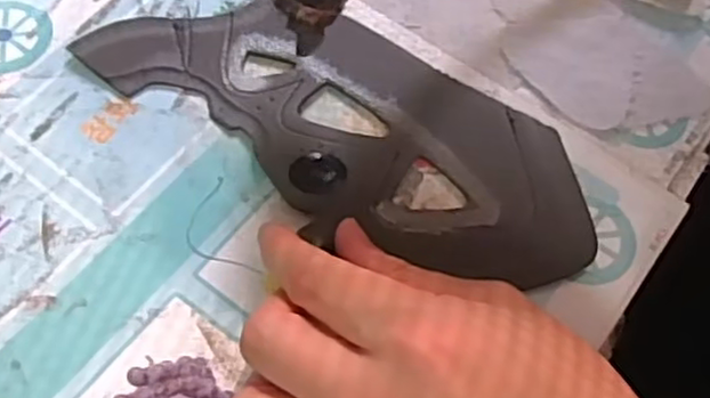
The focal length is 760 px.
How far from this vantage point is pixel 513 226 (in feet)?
1.029

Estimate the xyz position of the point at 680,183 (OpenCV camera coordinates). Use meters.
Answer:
(0.143, -0.007, 0.332)

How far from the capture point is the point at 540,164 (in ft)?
1.069

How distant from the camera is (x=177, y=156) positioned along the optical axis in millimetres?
326

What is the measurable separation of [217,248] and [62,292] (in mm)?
61

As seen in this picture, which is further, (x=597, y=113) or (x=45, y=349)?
(x=597, y=113)

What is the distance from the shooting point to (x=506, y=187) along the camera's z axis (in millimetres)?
321

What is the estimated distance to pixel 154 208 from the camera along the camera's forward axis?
12.36 inches

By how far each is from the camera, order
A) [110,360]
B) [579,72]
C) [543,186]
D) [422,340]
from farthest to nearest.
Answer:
1. [579,72]
2. [543,186]
3. [110,360]
4. [422,340]

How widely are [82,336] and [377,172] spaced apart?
0.437ft

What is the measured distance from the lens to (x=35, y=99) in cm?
33.6

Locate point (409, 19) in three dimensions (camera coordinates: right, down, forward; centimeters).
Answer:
(2.6, -8.6, 36.6)

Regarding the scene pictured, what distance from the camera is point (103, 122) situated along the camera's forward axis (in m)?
0.332

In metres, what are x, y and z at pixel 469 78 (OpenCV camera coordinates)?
(0.052, -0.055, 0.348)

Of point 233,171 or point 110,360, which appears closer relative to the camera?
point 110,360

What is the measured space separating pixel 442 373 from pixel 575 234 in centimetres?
11.8

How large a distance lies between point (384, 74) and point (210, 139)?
0.271 feet

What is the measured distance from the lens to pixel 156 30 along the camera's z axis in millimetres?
352

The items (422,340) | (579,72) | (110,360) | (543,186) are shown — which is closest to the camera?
(422,340)

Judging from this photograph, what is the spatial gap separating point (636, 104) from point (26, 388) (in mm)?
280

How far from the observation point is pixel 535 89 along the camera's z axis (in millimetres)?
348

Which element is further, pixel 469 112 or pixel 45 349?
pixel 469 112

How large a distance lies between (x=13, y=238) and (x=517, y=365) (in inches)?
8.03
